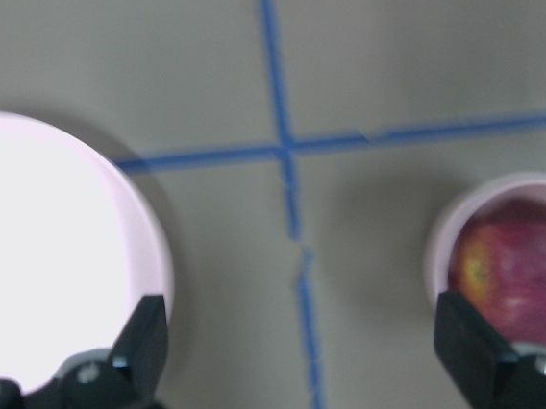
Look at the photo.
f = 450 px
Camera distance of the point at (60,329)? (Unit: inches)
11.7in
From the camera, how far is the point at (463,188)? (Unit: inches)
12.6in
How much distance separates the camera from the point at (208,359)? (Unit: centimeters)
31.8cm
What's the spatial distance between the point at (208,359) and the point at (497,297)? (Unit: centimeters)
19.2cm
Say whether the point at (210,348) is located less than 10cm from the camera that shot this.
no
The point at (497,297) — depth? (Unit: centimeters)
26.2cm
